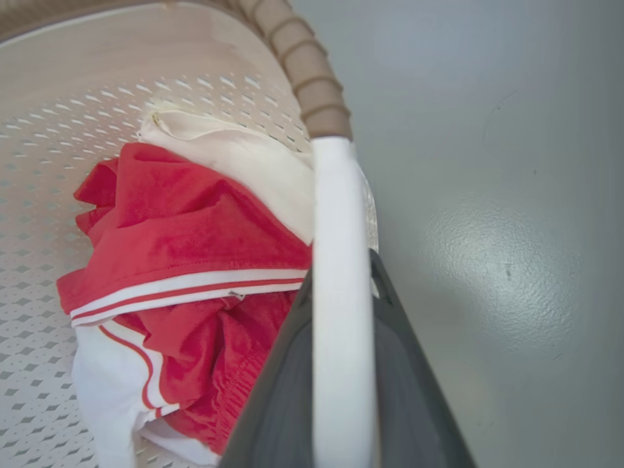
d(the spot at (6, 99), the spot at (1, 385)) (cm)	17.5
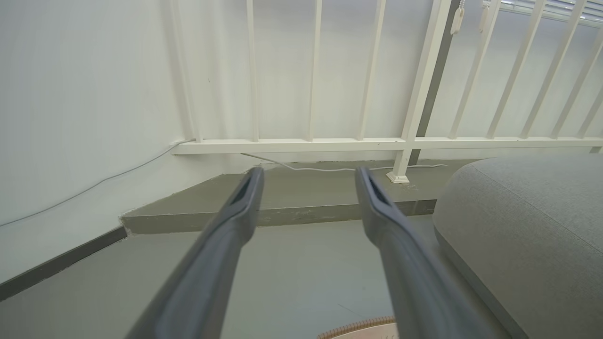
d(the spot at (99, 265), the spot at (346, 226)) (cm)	72.6
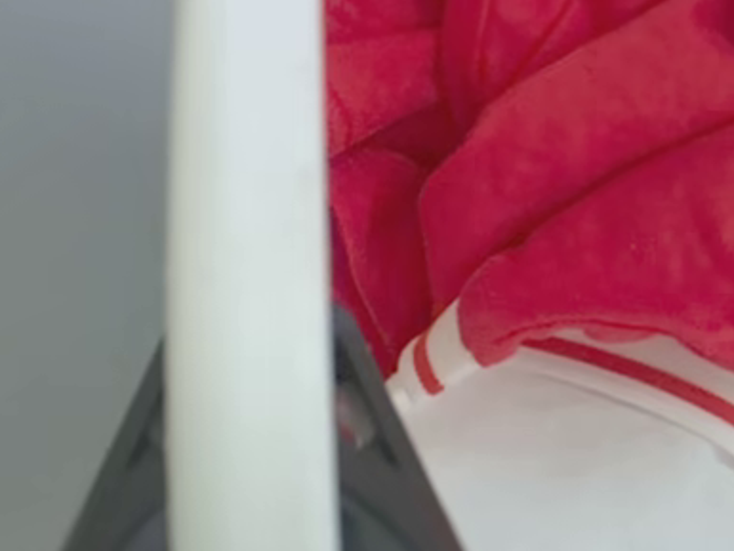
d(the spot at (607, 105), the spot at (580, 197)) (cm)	1.6
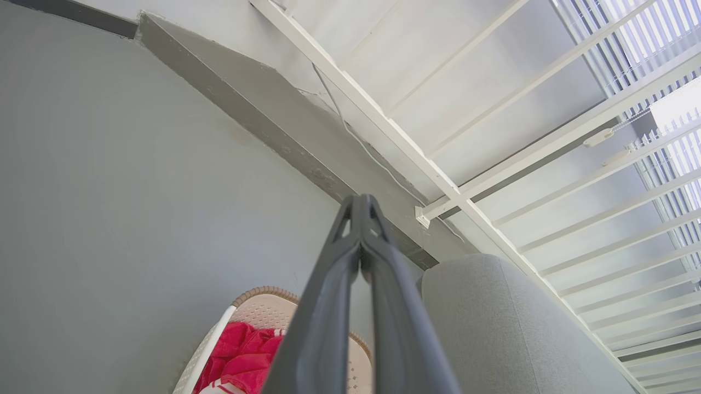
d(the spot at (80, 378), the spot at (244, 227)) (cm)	31.7
